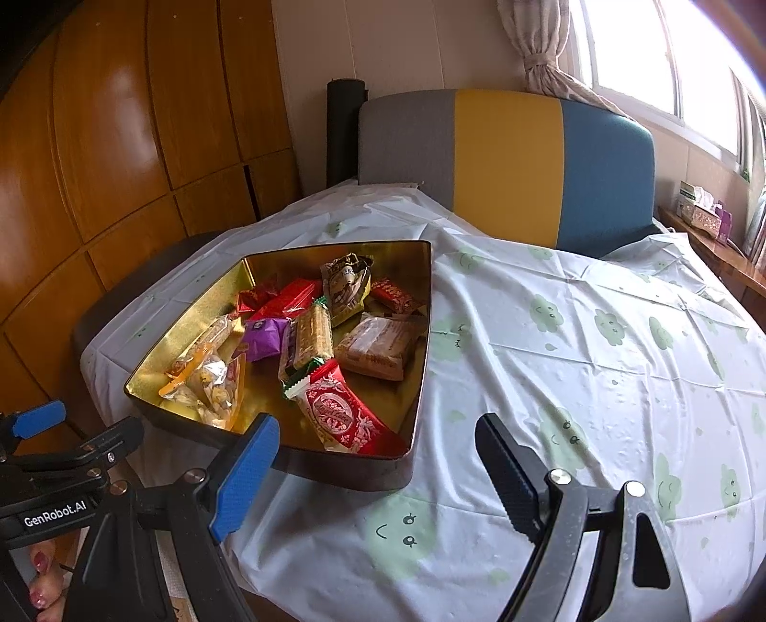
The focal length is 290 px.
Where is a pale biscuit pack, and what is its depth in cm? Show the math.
Location: (376, 347)
Opposite edges: (346, 334), (413, 350)
Apparent size = √((413 − 346)² + (350 − 334)²) = 69 px
Physical size ≈ 6.2 cm
Depth = focal length × physical size / apparent size = 290 × 6.2 / 69 = 26.1 cm
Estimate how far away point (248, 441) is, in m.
0.09
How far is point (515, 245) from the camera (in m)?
0.44
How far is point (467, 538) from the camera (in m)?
0.14
